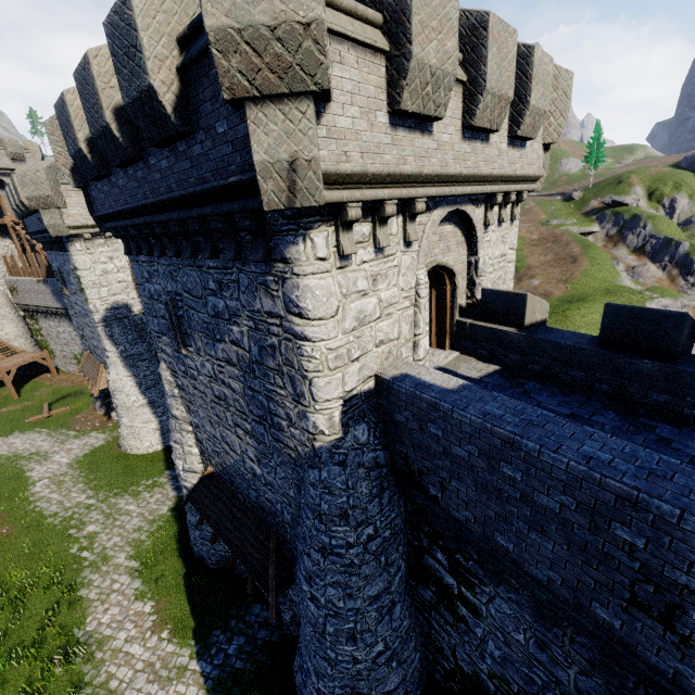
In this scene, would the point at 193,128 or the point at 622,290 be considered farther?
the point at 622,290

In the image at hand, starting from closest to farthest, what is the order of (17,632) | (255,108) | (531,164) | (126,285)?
(255,108) < (531,164) < (17,632) < (126,285)

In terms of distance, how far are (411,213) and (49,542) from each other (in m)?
22.4

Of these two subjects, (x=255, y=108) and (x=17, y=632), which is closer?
(x=255, y=108)

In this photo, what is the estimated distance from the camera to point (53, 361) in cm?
3819

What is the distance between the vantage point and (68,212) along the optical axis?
59.7 ft

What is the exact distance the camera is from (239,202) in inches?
224

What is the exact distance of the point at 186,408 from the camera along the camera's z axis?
13.1 m

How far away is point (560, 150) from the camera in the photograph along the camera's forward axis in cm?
7788

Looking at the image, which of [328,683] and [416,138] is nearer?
[416,138]

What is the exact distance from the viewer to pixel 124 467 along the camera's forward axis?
22.0 m

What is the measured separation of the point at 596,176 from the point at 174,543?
300ft

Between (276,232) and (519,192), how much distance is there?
8834mm

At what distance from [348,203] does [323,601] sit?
342 inches

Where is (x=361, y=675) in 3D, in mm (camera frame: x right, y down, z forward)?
(337, 8146, 8617)

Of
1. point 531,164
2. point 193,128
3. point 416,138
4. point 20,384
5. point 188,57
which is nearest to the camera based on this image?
point 188,57

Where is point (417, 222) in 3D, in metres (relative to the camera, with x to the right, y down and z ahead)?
(1.56, -2.79, 7.72)

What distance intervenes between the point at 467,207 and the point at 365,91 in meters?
4.72

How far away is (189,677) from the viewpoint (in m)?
11.4

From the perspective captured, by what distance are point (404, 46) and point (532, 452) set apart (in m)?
6.27

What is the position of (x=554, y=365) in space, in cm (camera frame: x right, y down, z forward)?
(502, 43, 843)

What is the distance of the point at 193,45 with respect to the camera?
5.06 metres

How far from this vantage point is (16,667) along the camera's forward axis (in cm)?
1216
